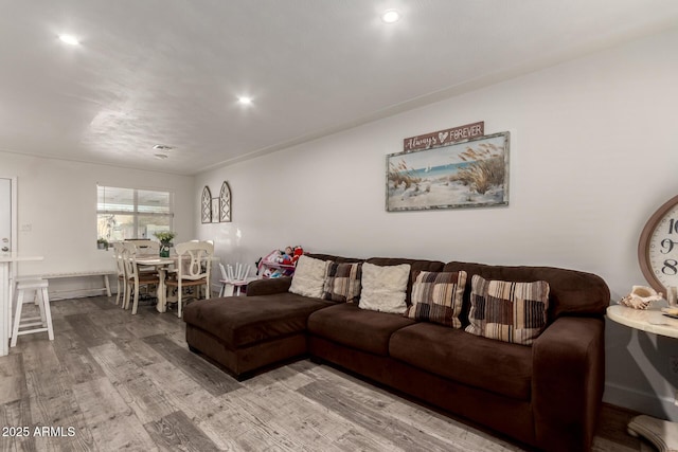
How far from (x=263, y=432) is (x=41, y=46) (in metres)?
2.80

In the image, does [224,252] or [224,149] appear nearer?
[224,149]

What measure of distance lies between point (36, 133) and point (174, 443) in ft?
14.0

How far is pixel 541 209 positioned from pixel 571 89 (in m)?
0.87

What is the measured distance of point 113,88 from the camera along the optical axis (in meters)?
2.76

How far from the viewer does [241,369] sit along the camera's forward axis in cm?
251

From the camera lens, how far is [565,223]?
2.38m

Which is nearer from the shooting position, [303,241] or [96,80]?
[96,80]

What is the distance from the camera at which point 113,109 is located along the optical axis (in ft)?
10.6

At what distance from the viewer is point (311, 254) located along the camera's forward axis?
393 centimetres

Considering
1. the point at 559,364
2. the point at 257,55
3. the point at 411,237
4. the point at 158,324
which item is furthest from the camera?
the point at 158,324

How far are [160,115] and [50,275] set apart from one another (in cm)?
364

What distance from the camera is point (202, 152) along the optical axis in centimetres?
506

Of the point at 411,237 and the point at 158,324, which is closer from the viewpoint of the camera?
the point at 411,237

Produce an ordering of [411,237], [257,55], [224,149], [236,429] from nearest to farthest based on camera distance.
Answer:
[236,429]
[257,55]
[411,237]
[224,149]

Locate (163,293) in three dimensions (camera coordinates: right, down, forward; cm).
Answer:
(-249, 96, 468)

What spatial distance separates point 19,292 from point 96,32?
2.80 metres

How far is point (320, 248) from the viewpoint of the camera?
4211 millimetres

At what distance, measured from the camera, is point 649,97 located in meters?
2.08

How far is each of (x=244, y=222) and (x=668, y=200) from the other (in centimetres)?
507

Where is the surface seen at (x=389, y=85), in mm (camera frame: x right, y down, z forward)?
(420, -1175, 2748)

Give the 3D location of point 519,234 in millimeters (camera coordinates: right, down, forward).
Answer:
(1426, 67, 2602)

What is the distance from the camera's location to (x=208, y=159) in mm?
5504
